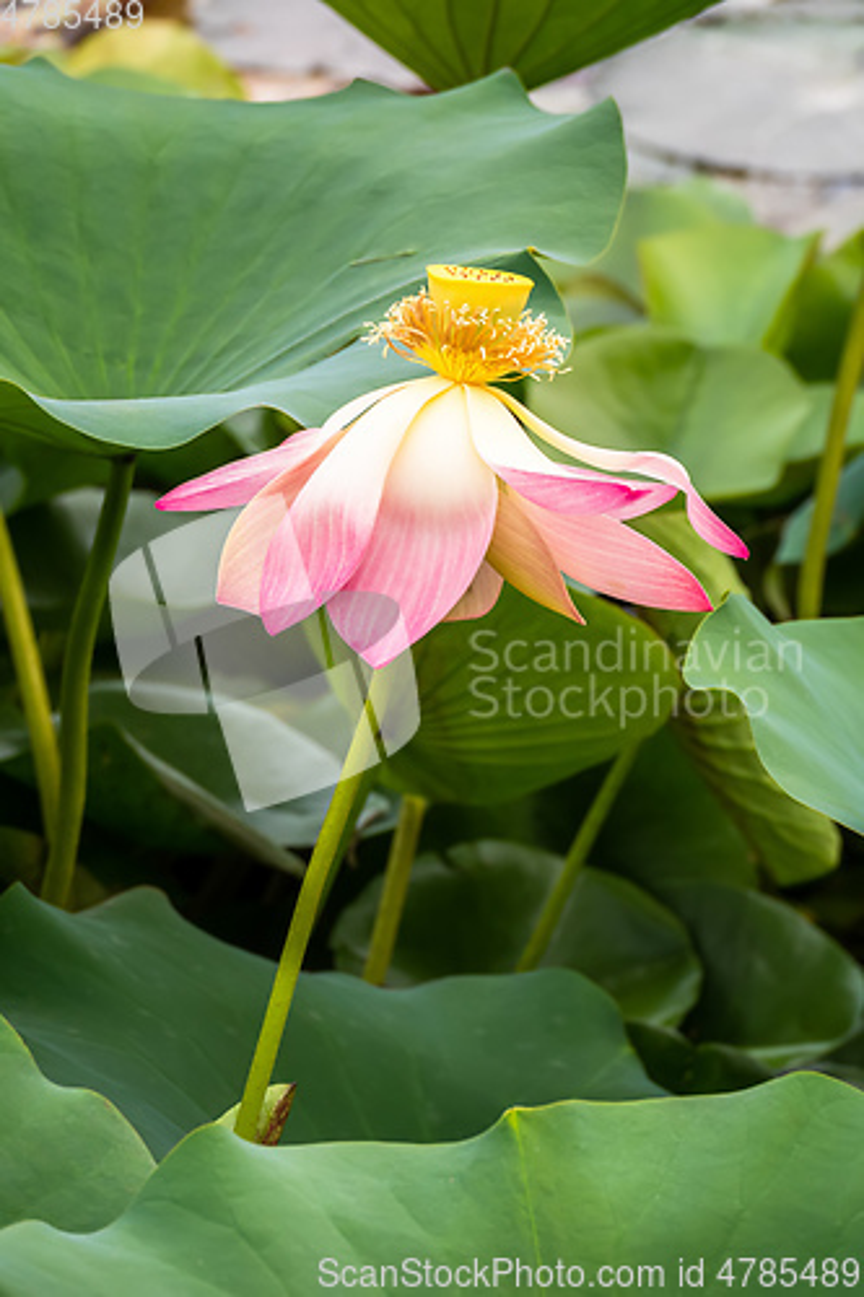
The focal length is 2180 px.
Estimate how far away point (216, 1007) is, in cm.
92.5
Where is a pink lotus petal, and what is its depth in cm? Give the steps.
Pixel: (421, 535)
Edge pixels: (372, 665), (463, 392)
Size in the image = √((463 - 372)² + (665 - 392)²) = 288 px
True size ≈ 8.4 cm
Depth = focal length × true size / size in the image = 2180 × 8.4 / 288 = 63.6 cm
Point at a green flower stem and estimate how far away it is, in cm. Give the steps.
Pixel: (307, 916)
Edge pixels: (240, 1134), (374, 678)
Size in the image = √((374 - 240)² + (1134 - 678)²) = 475 px
True size ≈ 14.8 cm
Depth = focal length × true size / size in the image = 2180 × 14.8 / 475 = 67.9 cm
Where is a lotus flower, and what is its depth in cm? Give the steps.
Pixel: (444, 491)
Edge pixels: (159, 507), (678, 465)
Size in the image = √((678 - 159)² + (507 - 465)²) = 521 px
True size ≈ 15.6 cm
Depth = focal length × true size / size in the image = 2180 × 15.6 / 521 = 65.3 cm
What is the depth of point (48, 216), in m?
0.972
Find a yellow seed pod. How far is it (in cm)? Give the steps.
Pixel: (478, 289)
Edge pixels: (429, 281), (528, 297)
Size in the image = √((528 - 429)² + (297 - 281)²) = 100 px
True size ≈ 3.1 cm
Depth = focal length × true size / size in the image = 2180 × 3.1 / 100 = 67.6 cm
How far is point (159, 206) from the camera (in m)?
1.001
